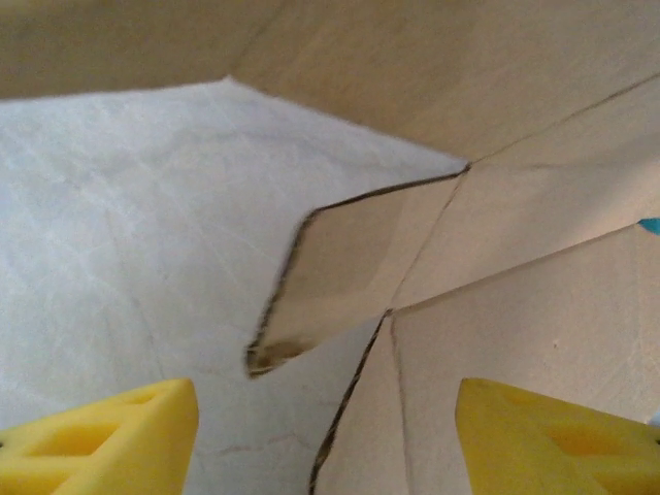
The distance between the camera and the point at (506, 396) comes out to 8 centimetres.
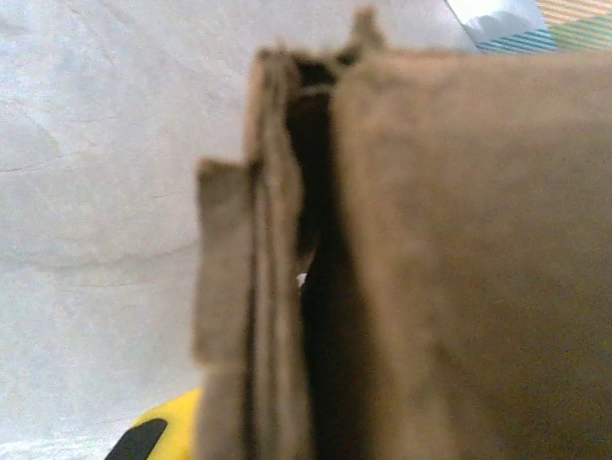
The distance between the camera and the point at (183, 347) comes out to 27 centimetres.
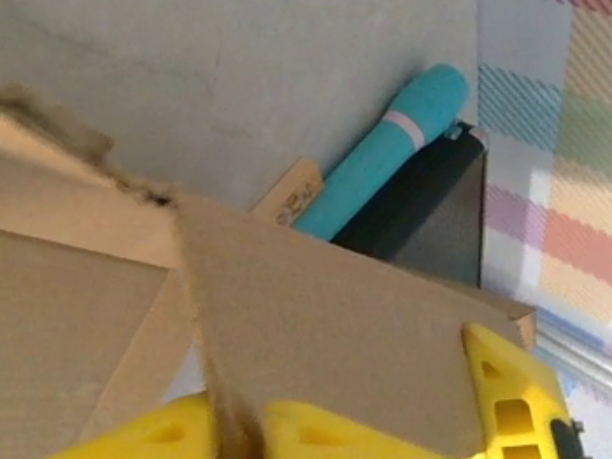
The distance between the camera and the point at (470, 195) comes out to 57 centimetres.
